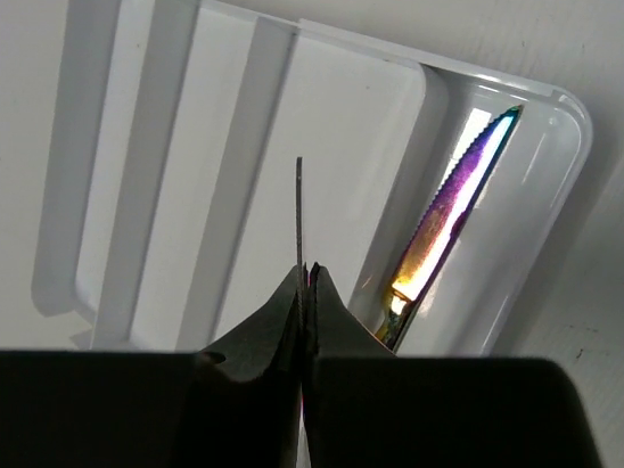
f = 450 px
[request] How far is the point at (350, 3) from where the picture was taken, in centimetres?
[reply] Around 23.7 cm.
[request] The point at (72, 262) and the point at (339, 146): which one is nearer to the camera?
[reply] The point at (339, 146).
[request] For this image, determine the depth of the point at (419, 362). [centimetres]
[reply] Around 3.4 cm.
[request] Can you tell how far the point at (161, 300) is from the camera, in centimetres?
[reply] Around 34.2 cm.
